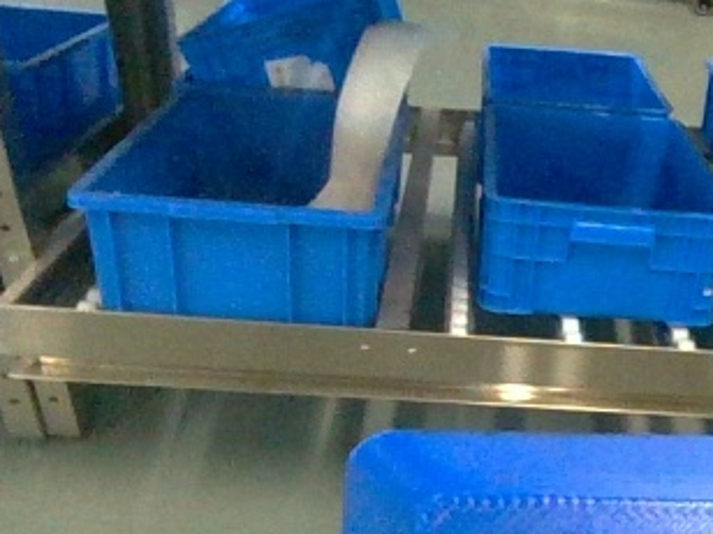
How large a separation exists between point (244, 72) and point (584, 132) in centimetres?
56.0

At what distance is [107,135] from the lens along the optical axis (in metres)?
1.904

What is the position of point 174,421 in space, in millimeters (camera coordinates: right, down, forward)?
(-287, 253, 1565)

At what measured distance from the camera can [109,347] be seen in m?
1.203

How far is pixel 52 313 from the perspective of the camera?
118.7 cm

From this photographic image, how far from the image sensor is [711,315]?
1.186m

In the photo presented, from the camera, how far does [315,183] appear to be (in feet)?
5.209

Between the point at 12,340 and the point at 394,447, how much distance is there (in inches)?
47.96

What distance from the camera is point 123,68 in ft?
6.092

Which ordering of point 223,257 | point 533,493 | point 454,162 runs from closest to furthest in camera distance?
1. point 533,493
2. point 223,257
3. point 454,162

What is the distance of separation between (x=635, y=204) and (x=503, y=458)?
1.554 m

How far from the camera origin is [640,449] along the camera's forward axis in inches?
2.60

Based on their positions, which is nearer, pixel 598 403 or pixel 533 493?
pixel 533 493

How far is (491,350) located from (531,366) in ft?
0.180

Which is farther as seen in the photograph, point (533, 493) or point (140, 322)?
point (140, 322)

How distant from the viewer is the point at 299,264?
1131 mm

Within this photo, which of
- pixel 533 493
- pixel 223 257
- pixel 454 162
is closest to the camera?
pixel 533 493

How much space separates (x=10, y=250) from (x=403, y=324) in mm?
532

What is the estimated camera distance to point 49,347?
3.983 ft

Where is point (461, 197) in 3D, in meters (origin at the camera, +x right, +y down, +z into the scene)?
(0.184, -0.120, 1.623)

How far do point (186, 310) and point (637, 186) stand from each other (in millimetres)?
785

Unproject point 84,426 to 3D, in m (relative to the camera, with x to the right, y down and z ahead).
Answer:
(-0.418, 0.253, 1.540)
